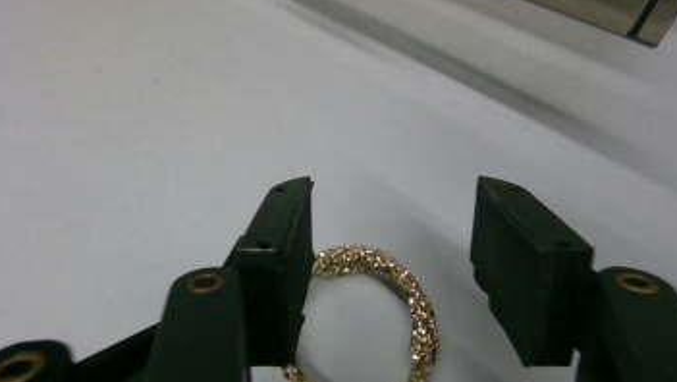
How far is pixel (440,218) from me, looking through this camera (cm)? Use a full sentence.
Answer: In camera coordinates, pixel (440,218) has a depth of 13.5 cm.
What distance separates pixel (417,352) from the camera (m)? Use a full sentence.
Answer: Pixel (417,352) sits 0.117 m from the camera.
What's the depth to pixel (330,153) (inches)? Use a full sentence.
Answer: The distance between the lens and pixel (330,153) is 6.0 in.
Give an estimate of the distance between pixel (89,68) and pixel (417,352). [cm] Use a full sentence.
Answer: A straight line from pixel (89,68) to pixel (417,352) would be 18.3 cm long.
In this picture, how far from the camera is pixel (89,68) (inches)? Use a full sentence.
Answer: Seen from the camera, pixel (89,68) lies at a depth of 7.5 in.
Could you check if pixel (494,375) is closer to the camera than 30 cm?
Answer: yes
